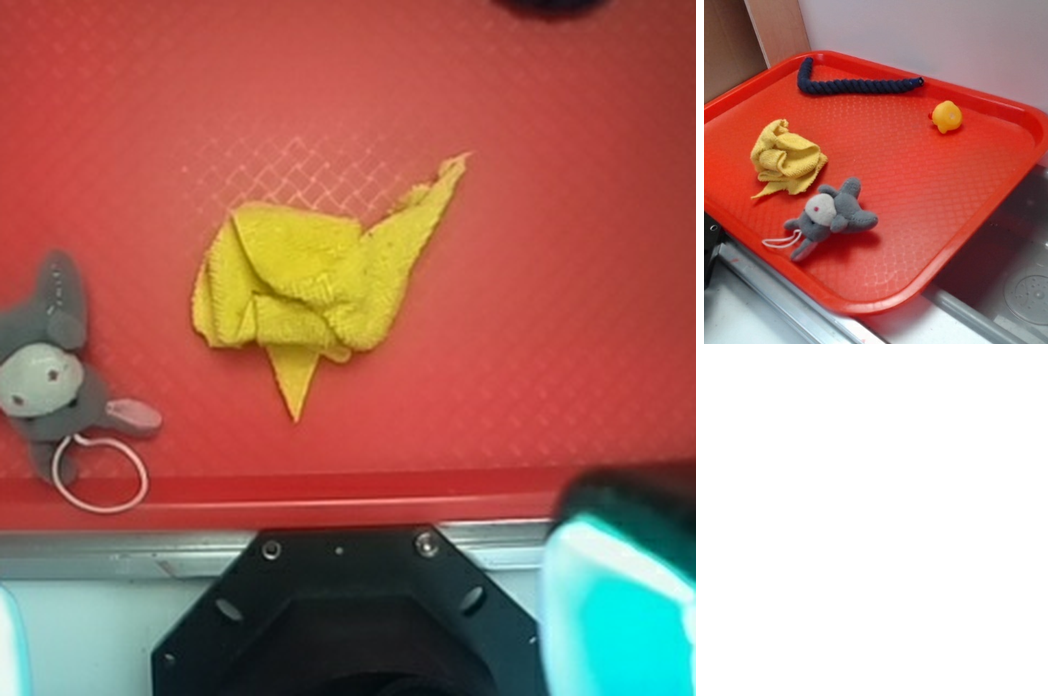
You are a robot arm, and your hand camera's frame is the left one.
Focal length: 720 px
Input: Which sits further from the lens, the red tray @ (653, 419) or the gray animal @ (35, 368)?
Output: red tray
Input: Give me the range from the camera to the yellow cloth @ (293, 286). Give it in centimeters. Roughly is fine.
Output: 28
Input: Check whether the distance from the camera to pixel (5, 419) exceeds 10 centimetres. Return a boolean.
Output: true
Input: camera to pixel (548, 221) distance pls
Give it in centimeters. Roughly is fine.
Output: 32
Input: Find the depth of pixel (415, 16). Give it in centimeters. Roughly is fine.
Output: 31
Input: Depth of pixel (201, 544) from the viewer? Give it in centimeters. Roughly is fine.
Output: 30
Input: What depth does the camera see pixel (498, 297) at? Give it in centimeters. Roughly is fine.
Output: 31
